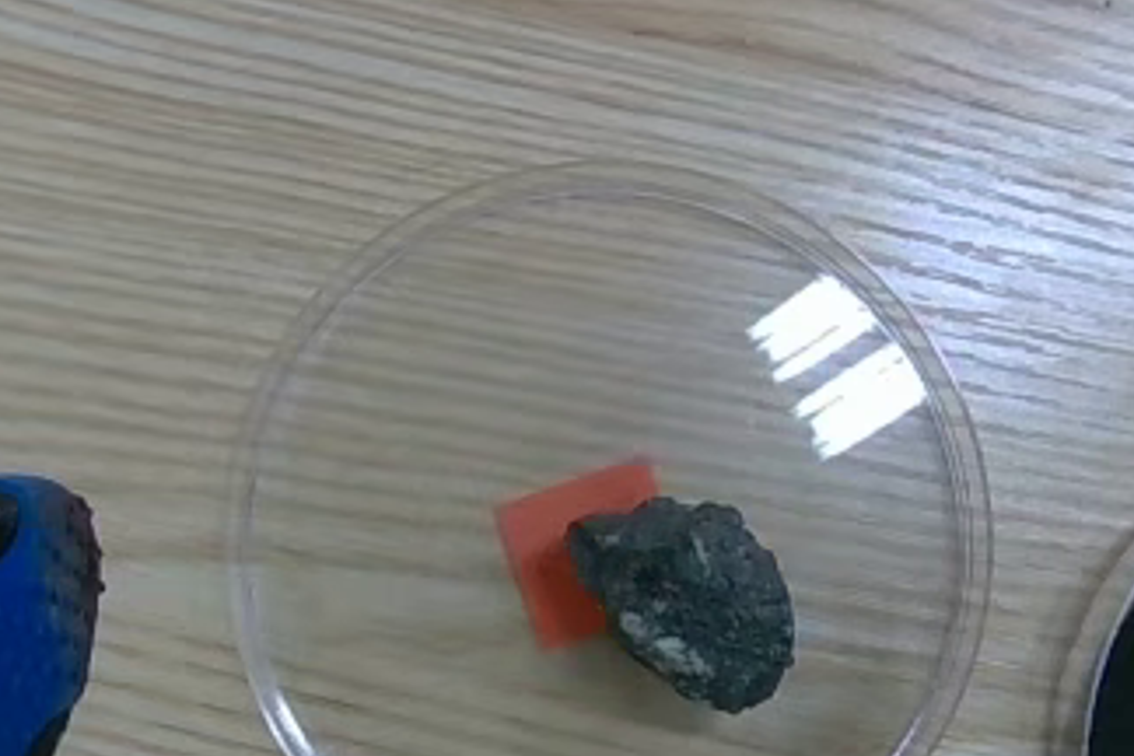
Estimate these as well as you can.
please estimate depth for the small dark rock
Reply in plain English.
From the lens, the small dark rock is about 16.2 cm away.
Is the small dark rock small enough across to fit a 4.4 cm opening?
yes
